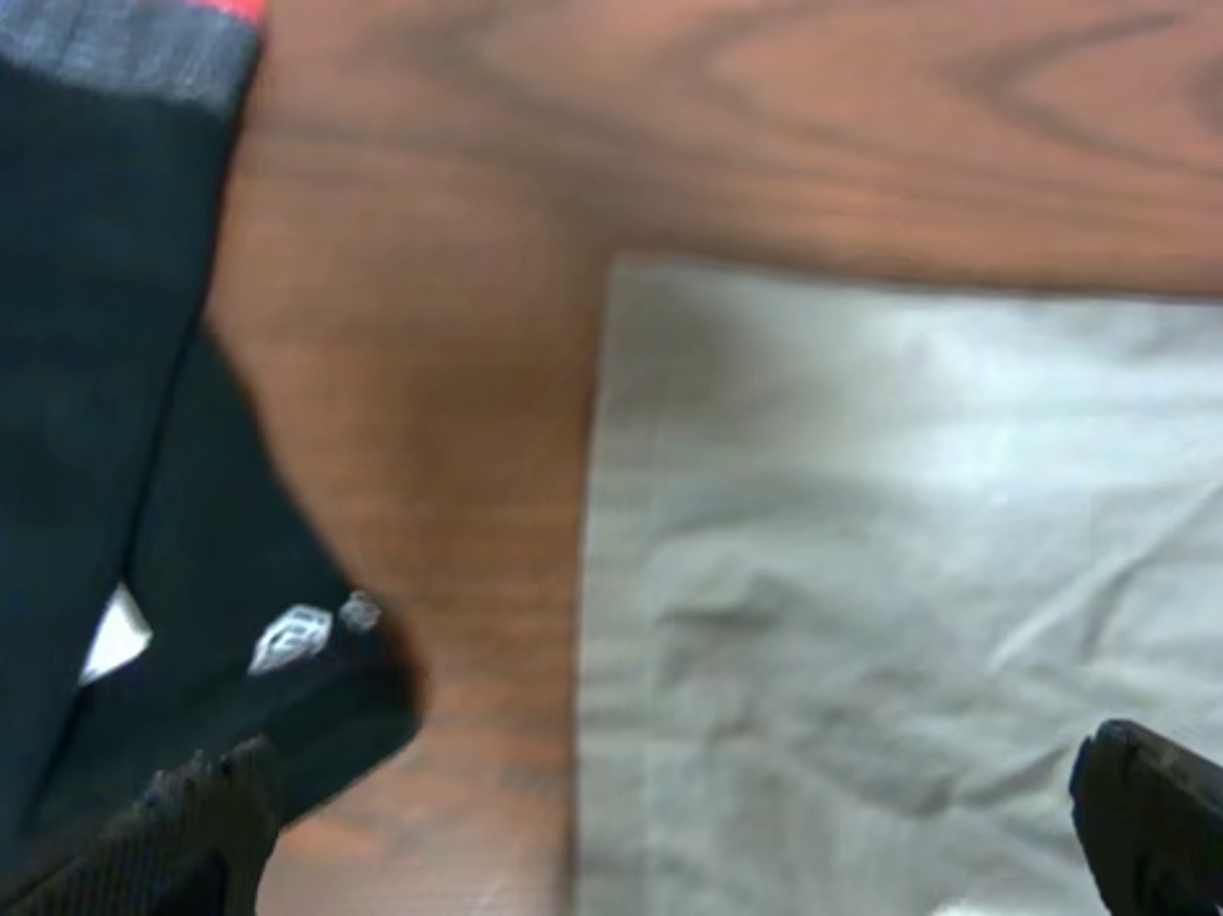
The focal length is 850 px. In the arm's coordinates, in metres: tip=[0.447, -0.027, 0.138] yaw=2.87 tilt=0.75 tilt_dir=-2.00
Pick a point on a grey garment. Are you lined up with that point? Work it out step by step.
Grey garment: pixel (990, 521)
Going straight down, the gripper lands at: (600, 736)
Gap right in the picture ≈ 0.120 m
Gap up in the picture ≈ 0.066 m
Picture right, in the arm's axes = (cos(yaw), sin(yaw)) = (cos(2.87), sin(2.87)) = (-0.963, 0.268)
Picture up, in the arm's axes = (-sin(yaw), cos(yaw)) = (-0.268, -0.963)
Move = gap right × picture right + gap up × picture up = 0.120 × (-0.963, 0.268) + 0.066 × (-0.268, -0.963) = (-0.133, -0.031) m
Target = tip + move = (0.447, -0.027) + (-0.133, -0.031) = (0.314, -0.058) m
Distance to move = √((-0.133)² + (-0.031)²) = 0.137 m
Lined up (within 0.02 m)? 0.137 ≥ 0.02, so no
